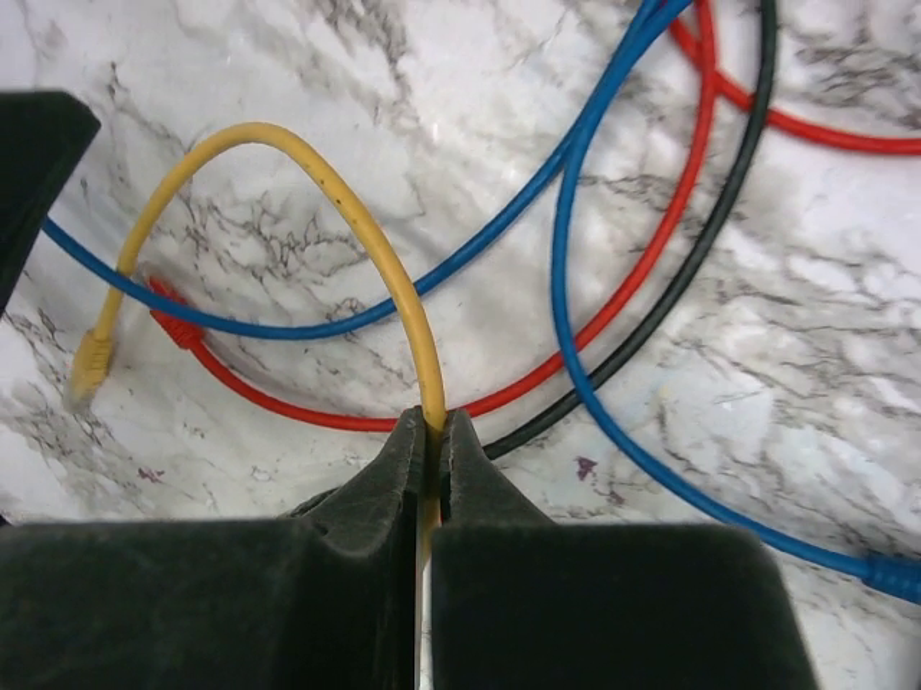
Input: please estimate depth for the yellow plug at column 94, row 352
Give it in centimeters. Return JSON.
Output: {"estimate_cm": 25.9}
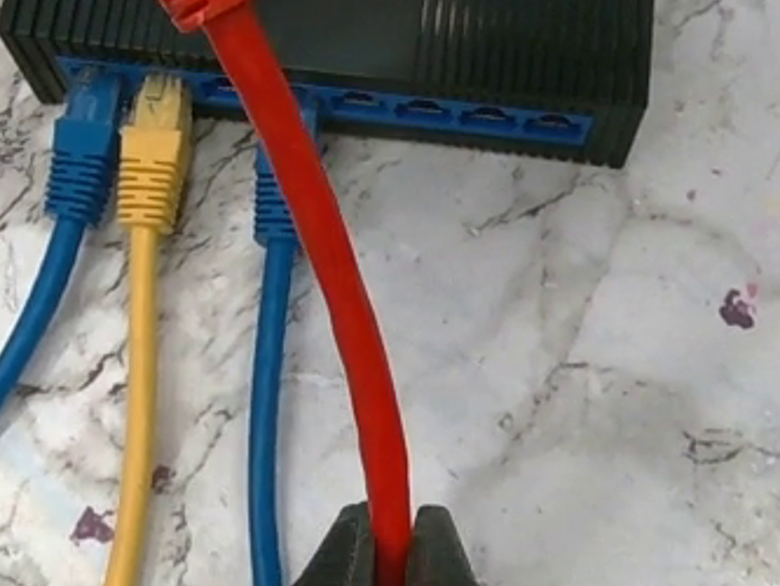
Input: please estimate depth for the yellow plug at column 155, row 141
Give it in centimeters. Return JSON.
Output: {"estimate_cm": 19.9}
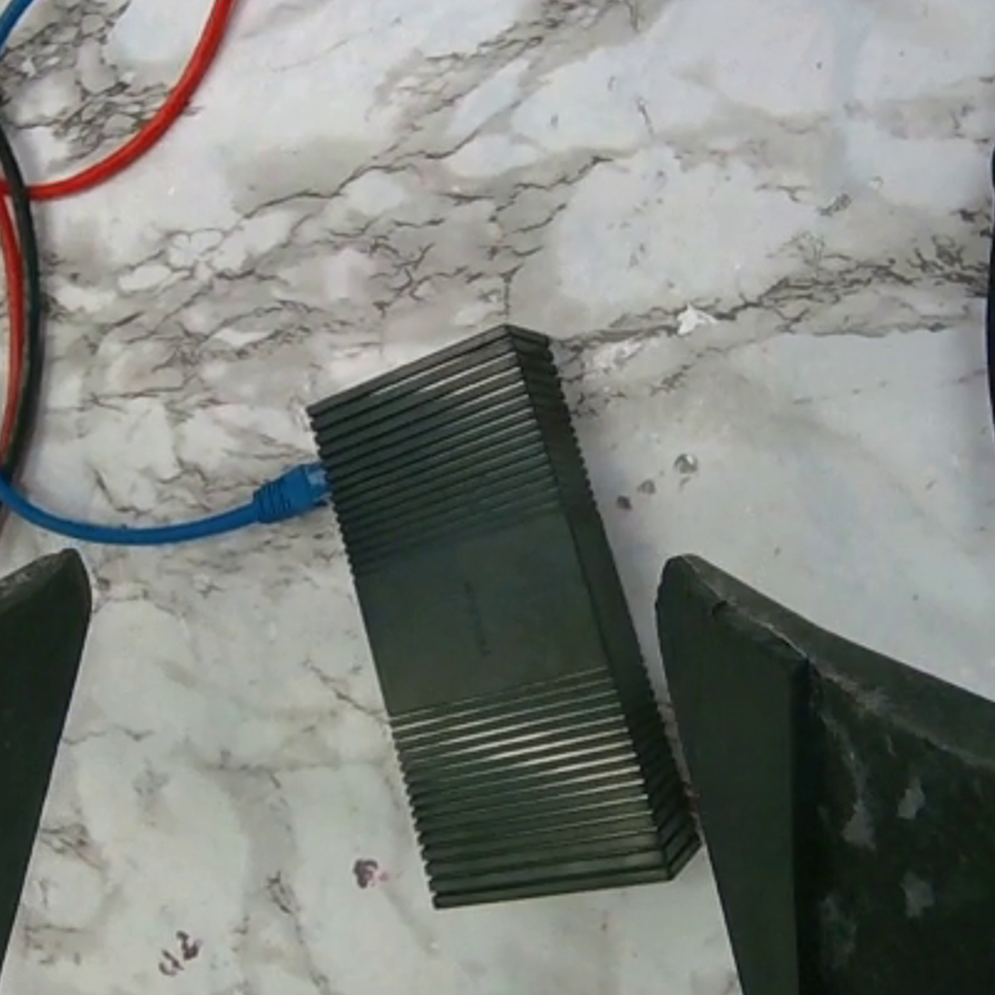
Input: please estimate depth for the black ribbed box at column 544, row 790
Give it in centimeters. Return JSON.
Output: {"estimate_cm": 23.9}
